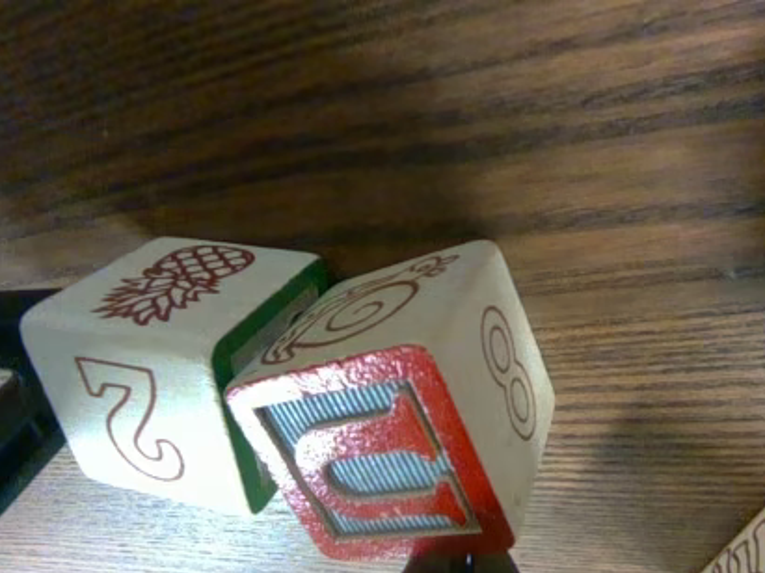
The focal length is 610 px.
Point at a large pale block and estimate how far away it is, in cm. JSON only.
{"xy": [140, 337], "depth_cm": 7.5}
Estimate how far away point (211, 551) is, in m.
0.149
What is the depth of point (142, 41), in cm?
8.8
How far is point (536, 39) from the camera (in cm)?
7.2
